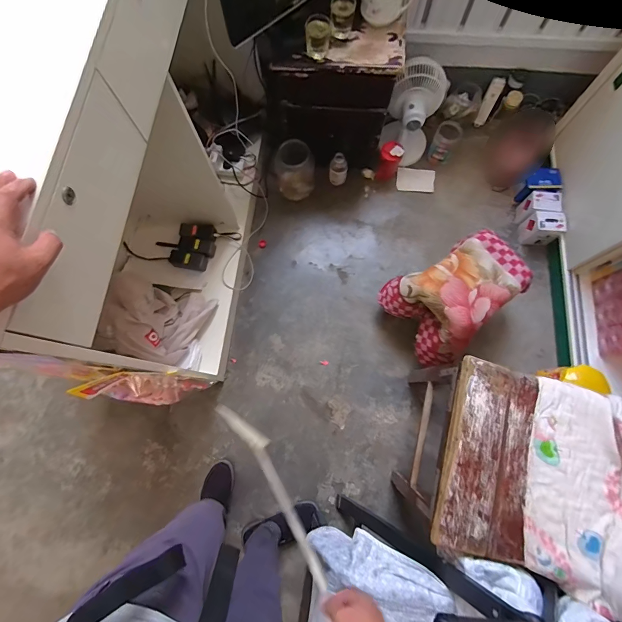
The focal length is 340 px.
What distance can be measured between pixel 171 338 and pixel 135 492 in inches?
24.10

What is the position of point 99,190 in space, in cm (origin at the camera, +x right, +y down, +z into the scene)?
(-32.7, -18.7, 52.3)

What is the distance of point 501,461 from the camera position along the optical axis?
783mm

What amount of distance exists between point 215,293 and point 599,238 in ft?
4.648

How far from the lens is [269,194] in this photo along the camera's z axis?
149.4 centimetres

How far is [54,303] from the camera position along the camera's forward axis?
47.4 cm

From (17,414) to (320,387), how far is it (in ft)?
3.921

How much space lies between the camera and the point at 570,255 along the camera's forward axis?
1321mm

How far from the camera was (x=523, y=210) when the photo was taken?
141.2 cm

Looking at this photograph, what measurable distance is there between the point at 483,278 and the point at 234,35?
1.017m

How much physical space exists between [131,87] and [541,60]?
60.69 inches

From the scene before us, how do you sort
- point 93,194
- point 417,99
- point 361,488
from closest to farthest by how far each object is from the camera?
point 93,194 < point 361,488 < point 417,99

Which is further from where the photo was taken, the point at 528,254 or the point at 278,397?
the point at 528,254

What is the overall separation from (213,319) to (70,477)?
81.0cm

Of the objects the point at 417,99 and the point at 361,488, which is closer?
the point at 361,488

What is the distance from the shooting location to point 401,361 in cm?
128.1

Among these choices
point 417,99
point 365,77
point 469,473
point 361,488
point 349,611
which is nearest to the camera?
point 349,611

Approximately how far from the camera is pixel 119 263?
1.266m

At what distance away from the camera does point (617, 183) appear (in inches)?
45.62

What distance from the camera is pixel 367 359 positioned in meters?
1.302

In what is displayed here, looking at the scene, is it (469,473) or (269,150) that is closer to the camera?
(469,473)

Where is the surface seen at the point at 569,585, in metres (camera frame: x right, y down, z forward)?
(0.557, 0.592, 0.721)

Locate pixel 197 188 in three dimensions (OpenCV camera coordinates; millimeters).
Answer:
(-467, -502, 1389)
